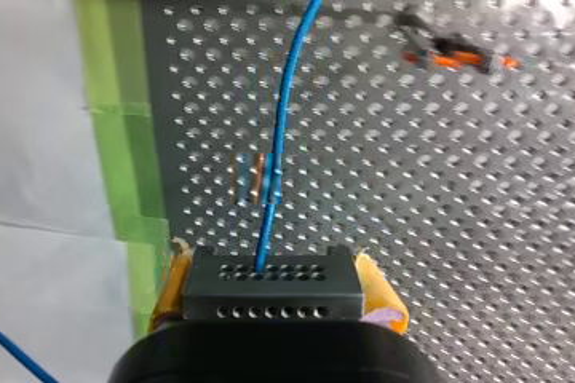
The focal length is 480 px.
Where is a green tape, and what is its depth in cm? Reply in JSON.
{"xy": [111, 18], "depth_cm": 35.6}
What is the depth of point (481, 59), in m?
0.327
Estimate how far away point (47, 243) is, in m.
0.460
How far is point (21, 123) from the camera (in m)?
0.408
